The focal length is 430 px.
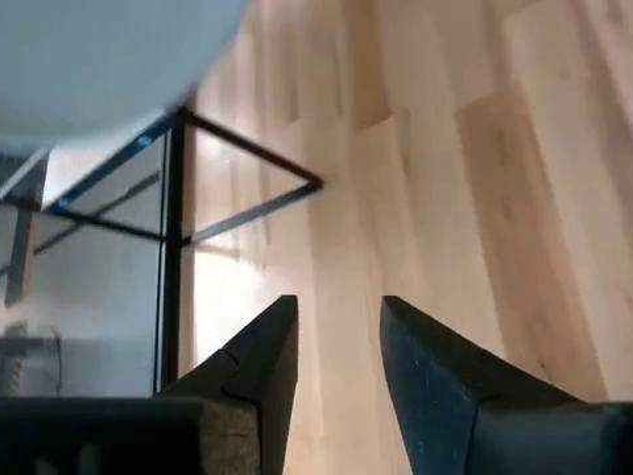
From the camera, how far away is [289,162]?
0.332 m

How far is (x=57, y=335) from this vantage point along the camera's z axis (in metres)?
2.599

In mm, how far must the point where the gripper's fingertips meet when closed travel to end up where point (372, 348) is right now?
199

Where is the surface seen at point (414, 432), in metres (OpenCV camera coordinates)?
(0.019, 0.037, 0.082)

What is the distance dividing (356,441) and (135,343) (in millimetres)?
1982

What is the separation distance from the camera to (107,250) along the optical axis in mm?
2415

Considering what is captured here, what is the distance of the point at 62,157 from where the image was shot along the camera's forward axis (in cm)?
35.1

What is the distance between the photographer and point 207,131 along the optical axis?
273mm

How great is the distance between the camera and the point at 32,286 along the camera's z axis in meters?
3.061

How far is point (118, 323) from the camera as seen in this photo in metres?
2.158

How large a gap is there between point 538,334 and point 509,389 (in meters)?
0.199

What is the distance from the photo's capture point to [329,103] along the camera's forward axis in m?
0.378

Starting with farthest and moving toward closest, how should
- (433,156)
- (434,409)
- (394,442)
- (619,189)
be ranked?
1. (433,156)
2. (394,442)
3. (619,189)
4. (434,409)

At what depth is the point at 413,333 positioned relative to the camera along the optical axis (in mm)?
83

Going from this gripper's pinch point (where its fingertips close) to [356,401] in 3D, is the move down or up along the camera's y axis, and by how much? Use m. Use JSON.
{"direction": "down", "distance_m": 0.094}

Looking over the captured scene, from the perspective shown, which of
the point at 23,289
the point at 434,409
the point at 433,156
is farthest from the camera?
the point at 23,289

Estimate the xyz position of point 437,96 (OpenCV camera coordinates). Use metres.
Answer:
(0.087, -0.101, 0.309)

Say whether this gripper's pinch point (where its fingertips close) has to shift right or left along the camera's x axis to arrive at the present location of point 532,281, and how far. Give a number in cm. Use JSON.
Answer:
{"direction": "right", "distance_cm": 11.4}

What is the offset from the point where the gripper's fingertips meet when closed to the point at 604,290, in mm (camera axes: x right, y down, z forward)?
(140, 7, 110)

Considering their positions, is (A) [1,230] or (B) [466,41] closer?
(B) [466,41]

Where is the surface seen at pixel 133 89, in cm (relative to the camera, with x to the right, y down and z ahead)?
(-8.1, -6.5, 18.6)

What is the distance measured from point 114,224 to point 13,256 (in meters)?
3.827

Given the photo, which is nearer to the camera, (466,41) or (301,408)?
(466,41)

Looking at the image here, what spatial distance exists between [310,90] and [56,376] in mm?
2777

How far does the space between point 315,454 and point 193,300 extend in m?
0.208

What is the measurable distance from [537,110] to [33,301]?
351.7cm

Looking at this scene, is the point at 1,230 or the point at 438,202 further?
the point at 1,230
